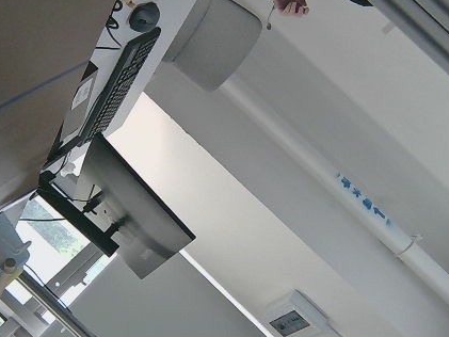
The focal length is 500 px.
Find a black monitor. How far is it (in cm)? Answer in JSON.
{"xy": [124, 214], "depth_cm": 122.5}
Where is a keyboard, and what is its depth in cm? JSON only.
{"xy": [131, 60], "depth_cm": 130.4}
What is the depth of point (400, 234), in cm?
254.3
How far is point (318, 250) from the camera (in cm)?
246.4
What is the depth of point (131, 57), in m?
1.28
